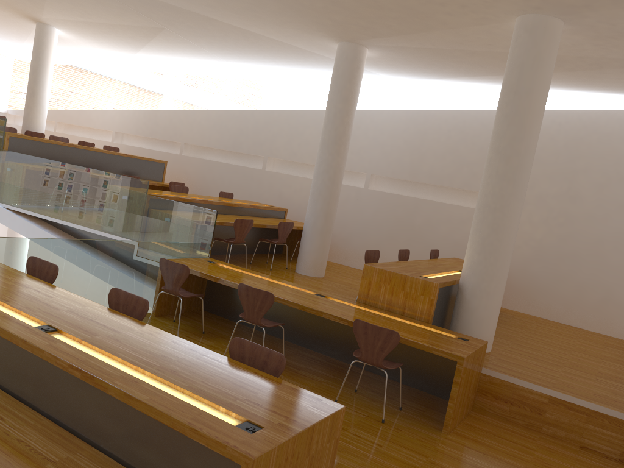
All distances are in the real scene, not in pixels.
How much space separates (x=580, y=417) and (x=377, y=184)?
18.7ft

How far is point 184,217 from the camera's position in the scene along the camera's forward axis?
20.9 ft

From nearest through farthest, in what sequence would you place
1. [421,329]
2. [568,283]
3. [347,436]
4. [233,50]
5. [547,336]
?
[347,436], [421,329], [547,336], [568,283], [233,50]

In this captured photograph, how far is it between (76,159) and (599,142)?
26.2 feet

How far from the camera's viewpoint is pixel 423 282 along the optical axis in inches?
195

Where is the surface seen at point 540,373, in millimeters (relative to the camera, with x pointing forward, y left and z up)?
(4797, -2031, -1241)

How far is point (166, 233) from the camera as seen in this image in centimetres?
650

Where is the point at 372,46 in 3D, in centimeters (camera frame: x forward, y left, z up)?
(733, -82, 254)

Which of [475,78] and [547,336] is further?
[475,78]

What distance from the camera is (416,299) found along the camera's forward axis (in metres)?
4.98

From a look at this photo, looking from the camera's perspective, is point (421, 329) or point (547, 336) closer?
point (421, 329)

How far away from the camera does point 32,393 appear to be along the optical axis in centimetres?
270

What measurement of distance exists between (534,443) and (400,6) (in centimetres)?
426

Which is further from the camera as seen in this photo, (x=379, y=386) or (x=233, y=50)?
(x=233, y=50)

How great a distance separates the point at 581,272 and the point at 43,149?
8.20 m

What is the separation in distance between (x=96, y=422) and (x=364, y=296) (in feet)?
10.4

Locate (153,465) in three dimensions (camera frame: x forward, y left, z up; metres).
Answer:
(2.27, 0.66, -0.97)

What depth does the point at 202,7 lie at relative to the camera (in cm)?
750

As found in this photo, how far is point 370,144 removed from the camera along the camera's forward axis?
924cm

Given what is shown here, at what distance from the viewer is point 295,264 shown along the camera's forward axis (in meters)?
8.45

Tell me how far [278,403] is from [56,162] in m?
6.10

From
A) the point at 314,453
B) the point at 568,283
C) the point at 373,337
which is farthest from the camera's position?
the point at 568,283

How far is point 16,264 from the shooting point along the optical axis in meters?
4.44
